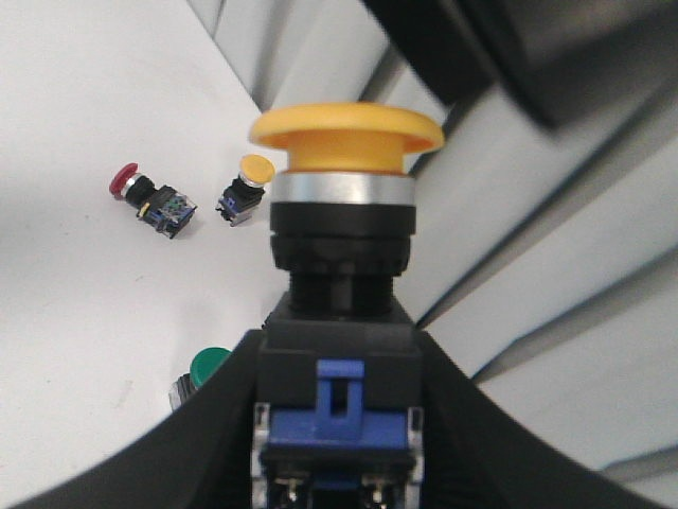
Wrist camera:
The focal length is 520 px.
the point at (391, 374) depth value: 8.8 cm.
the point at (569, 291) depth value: 43.6 cm.
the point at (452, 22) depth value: 9.5 cm.
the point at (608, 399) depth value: 43.0 cm.
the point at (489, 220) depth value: 47.8 cm.
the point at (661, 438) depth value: 41.5 cm.
